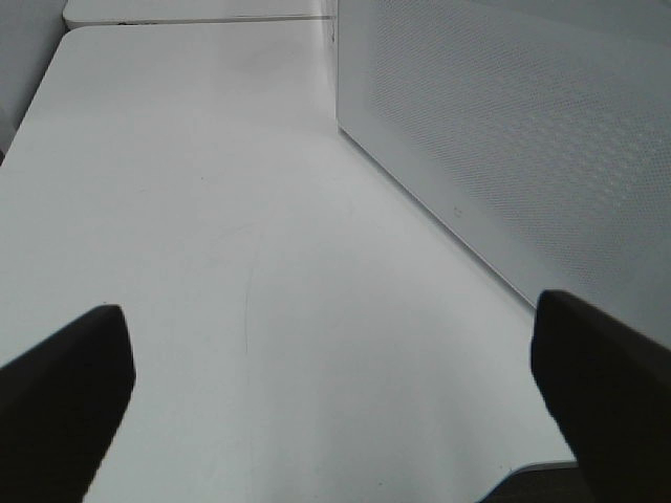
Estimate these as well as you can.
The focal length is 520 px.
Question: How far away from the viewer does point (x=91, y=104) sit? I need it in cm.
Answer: 58 cm

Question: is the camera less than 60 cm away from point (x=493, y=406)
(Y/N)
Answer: Y

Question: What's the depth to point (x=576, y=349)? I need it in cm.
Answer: 11 cm

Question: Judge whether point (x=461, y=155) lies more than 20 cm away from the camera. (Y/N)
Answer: Y

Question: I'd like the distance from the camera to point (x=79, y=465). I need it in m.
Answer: 0.10 m

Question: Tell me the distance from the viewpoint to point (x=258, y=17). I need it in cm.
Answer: 70 cm

